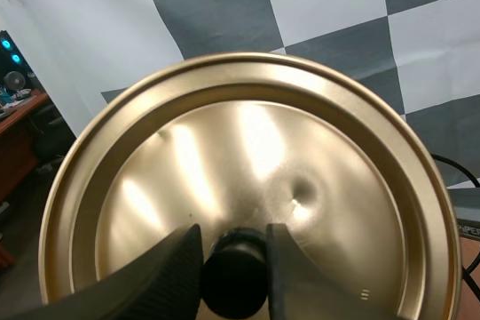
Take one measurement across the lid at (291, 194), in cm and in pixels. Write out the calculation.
Physical size ≈ 16.8 cm
Endpoints: (62, 165), (454, 216)
Size in pixels = sqrt((454 - 62)^2 + (216 - 165)^2) = 395 px
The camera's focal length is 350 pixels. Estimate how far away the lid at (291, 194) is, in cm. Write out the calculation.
Depth = focal length * physical size / size in pixels = 350 * 16.8 / 395 = 14.9 cm
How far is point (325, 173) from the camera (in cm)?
15.4
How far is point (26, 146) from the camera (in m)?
3.034
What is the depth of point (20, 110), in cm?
284.8
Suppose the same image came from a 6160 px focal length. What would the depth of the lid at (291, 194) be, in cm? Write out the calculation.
Depth = focal length * physical size / size in pixels = 6160 * 16.8 / 395 = 262.0 cm
